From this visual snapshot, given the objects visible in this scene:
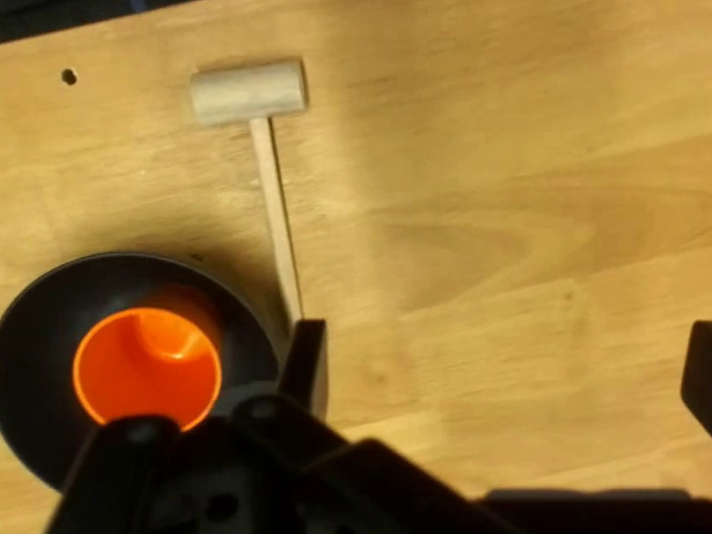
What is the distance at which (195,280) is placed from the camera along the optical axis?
438mm

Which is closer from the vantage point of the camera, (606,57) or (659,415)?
(606,57)

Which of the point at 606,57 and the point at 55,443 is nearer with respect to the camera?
the point at 606,57

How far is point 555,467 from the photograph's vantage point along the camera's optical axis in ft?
1.65

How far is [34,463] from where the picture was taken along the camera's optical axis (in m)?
0.45

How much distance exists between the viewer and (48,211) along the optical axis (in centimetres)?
43.8

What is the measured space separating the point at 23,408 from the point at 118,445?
1.284 ft

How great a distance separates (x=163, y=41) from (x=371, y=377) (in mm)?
258

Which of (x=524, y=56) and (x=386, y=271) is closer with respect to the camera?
(x=524, y=56)

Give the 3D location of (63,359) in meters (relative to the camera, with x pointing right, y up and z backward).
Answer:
(-0.197, -0.063, -0.460)

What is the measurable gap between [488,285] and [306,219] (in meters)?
0.13

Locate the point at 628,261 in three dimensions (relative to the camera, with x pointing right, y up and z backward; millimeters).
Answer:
(189, 4, -455)

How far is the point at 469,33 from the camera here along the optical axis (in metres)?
0.41

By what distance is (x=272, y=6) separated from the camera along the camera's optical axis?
1.338ft

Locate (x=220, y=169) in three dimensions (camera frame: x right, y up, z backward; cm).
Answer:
(-8.6, 6.2, -43.2)

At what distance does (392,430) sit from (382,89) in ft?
0.80

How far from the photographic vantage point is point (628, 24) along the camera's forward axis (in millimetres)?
415

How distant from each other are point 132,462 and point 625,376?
447mm

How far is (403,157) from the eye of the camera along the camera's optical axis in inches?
17.12

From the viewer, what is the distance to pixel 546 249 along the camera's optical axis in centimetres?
45.1

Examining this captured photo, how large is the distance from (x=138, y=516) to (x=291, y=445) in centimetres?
2.4
